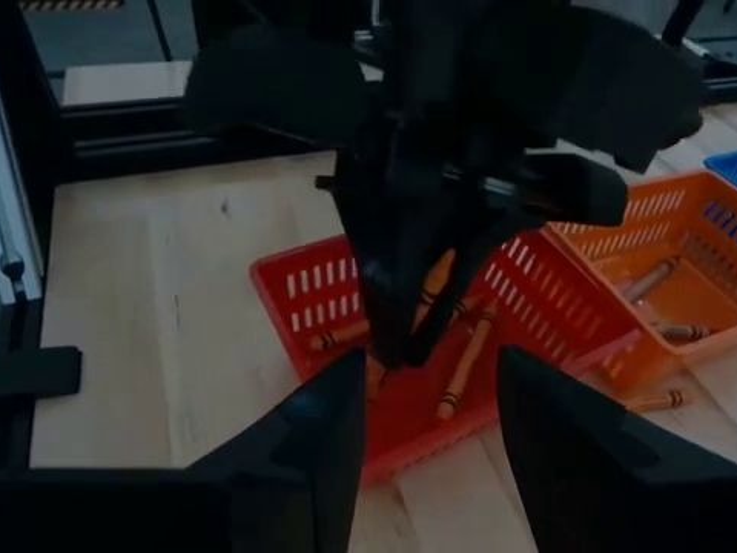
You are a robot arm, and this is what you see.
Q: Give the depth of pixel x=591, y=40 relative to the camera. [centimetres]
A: 13.5 cm.
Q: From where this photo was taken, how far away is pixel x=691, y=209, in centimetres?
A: 33.8 cm.
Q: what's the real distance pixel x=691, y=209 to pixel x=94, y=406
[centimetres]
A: 38.5 cm.
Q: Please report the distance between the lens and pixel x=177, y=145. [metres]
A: 0.366 m.
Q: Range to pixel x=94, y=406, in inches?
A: 9.4 in.
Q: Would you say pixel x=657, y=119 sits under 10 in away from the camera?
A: Yes.
